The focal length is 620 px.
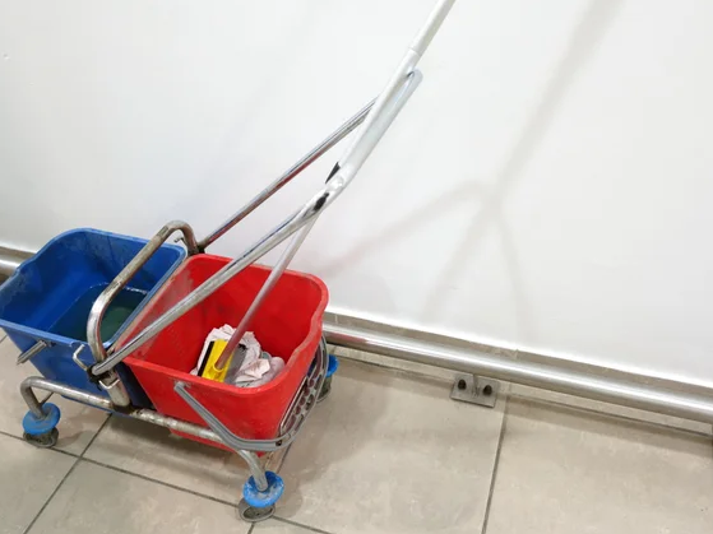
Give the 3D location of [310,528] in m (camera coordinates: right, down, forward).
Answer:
(-0.08, 0.44, 1.05)

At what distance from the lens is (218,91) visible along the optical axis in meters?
1.03

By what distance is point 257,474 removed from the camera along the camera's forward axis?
100cm

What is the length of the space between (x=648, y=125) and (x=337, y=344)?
704 mm

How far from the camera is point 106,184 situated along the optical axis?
4.17 feet

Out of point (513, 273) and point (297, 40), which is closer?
point (297, 40)

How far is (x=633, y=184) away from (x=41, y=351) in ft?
3.21

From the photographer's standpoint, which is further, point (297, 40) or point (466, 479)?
point (466, 479)

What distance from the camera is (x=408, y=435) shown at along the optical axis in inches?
46.2

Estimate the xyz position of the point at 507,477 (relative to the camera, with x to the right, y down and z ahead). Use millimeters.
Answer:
(268, 374, 1101)

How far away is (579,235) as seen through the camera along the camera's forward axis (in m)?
1.01

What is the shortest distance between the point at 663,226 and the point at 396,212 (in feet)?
1.41

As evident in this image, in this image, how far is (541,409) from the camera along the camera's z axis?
47.5 inches

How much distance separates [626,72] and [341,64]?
1.32ft

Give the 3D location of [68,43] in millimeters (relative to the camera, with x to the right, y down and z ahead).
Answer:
(-504, -391, 1071)

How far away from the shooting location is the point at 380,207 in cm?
109

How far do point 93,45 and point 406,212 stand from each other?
611 mm

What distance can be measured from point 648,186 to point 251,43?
0.64 meters

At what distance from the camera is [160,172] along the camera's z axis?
3.94 feet

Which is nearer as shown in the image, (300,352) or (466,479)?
(300,352)

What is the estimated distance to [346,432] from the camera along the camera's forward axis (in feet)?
3.88
